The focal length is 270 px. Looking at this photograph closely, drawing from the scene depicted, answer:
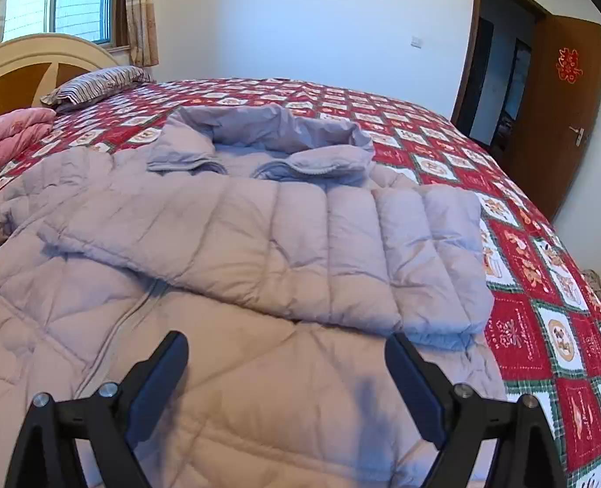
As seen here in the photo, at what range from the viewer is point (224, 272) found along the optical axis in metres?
0.164

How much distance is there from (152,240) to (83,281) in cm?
6.1

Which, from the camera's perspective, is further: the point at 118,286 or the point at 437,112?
the point at 437,112

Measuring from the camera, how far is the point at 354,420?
0.110 meters

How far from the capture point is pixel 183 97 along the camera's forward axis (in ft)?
2.479

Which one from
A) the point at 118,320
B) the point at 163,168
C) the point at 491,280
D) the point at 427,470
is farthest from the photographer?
the point at 163,168

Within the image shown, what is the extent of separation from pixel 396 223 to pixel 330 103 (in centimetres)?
71.6

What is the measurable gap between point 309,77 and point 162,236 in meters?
2.112

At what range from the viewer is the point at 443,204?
0.218 m

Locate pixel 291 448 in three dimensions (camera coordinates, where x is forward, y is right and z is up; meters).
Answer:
(0.095, -0.003, -0.092)

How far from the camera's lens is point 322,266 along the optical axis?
0.596 feet

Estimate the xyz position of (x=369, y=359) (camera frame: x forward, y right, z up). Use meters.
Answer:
(0.139, 0.040, -0.065)

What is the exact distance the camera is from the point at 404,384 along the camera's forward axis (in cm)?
8.7

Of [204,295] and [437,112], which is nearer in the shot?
[204,295]

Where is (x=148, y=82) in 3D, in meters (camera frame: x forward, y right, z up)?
(1.198, -0.879, 0.988)

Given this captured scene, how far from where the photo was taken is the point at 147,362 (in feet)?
0.254

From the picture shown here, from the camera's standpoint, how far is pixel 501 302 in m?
0.209

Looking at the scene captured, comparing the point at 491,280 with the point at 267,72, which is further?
the point at 267,72

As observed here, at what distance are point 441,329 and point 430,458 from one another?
0.078m

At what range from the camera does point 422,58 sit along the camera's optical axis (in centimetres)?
159.6

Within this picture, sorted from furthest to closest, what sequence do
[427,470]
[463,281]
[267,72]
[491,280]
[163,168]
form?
[267,72] → [163,168] → [491,280] → [463,281] → [427,470]

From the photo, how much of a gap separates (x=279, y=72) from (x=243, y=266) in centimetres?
214.3

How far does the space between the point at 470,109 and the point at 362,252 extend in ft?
13.057
